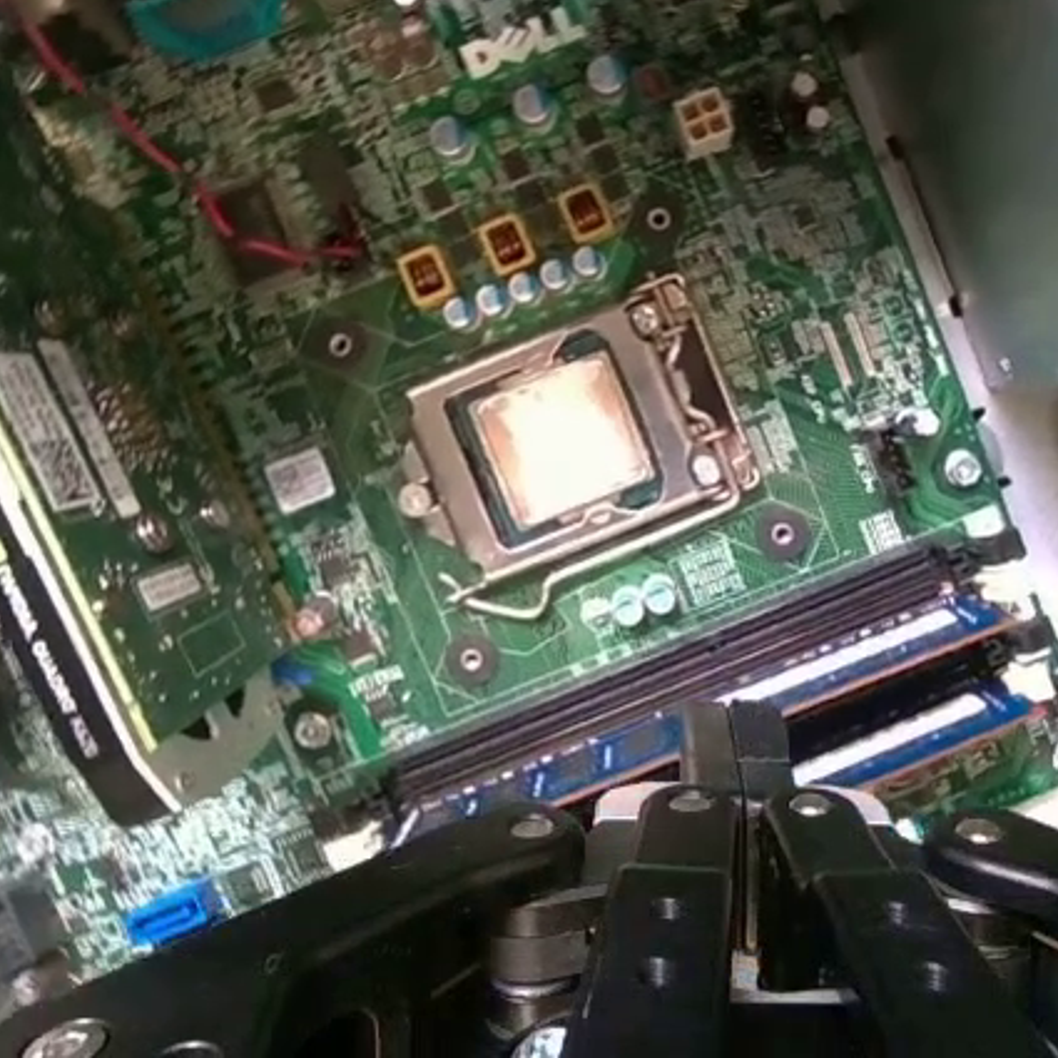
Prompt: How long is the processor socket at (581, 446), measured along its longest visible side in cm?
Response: 7.3

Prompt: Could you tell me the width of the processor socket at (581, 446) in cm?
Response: 5.0

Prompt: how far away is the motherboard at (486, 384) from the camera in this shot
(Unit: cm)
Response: 21.2

